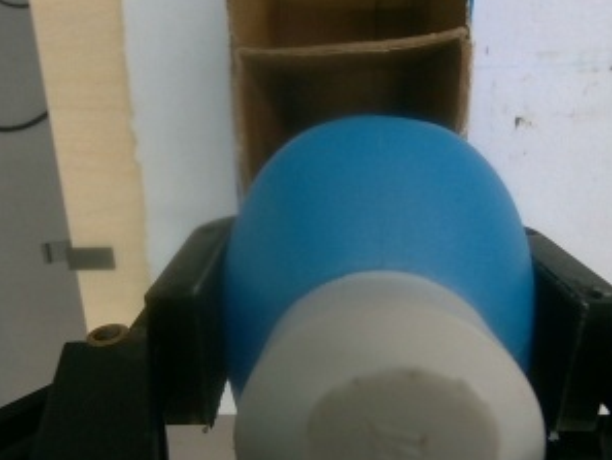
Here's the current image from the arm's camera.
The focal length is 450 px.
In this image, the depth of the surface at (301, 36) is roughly 33.6 centimetres.
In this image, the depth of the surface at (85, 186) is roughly 40.4 centimetres.
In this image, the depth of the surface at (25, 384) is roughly 123.6 centimetres.
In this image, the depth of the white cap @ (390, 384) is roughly 5.0 centimetres.
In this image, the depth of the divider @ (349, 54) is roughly 19.7 centimetres.
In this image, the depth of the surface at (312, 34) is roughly 33.6 centimetres.
